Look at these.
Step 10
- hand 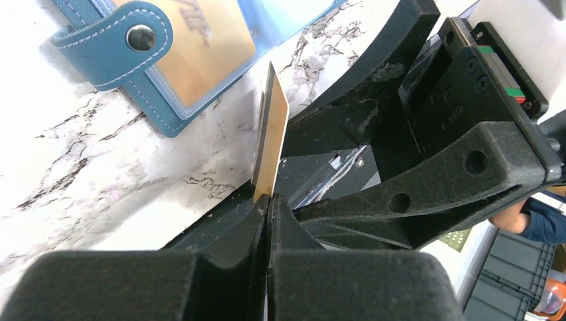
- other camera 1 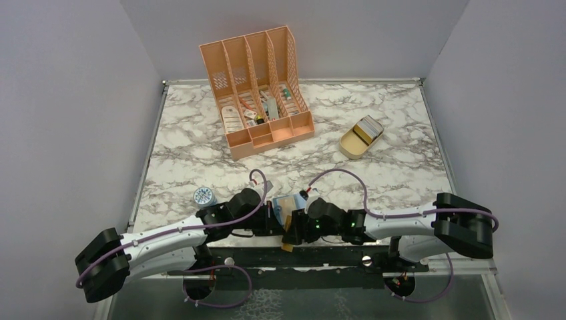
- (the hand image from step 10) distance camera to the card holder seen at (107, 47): 3.9 inches.
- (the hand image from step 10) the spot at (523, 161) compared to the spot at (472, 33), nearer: The spot at (523, 161).
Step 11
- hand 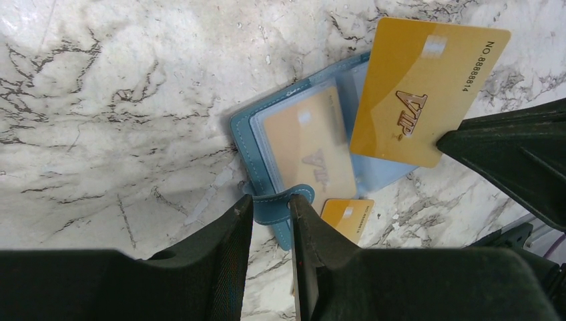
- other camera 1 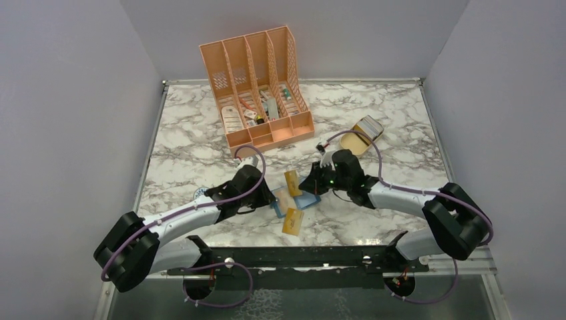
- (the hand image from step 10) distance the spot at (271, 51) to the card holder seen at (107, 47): 4.3 inches.
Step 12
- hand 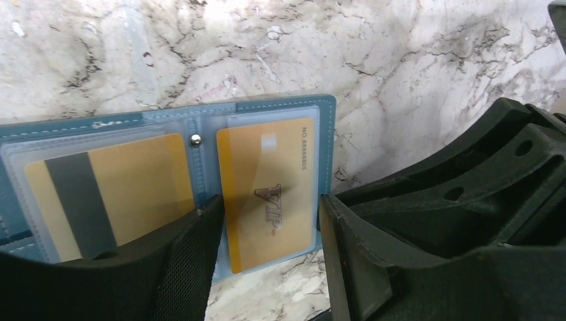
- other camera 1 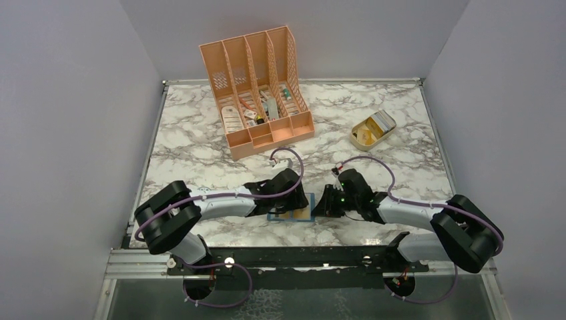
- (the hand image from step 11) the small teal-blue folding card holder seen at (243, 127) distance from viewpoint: 6.2 inches.
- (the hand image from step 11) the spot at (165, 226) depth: 6.3 inches.
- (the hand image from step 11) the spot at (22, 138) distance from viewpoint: 4.6 inches.
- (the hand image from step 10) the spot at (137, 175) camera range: 5.9 inches.
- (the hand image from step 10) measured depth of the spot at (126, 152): 5.6 inches.
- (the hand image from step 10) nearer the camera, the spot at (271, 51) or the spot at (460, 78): The spot at (460, 78).
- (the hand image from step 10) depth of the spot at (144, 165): 5.9 inches.
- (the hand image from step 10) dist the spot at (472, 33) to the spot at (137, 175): 6.8 inches.
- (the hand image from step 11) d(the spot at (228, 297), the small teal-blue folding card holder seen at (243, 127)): 3.8 inches.
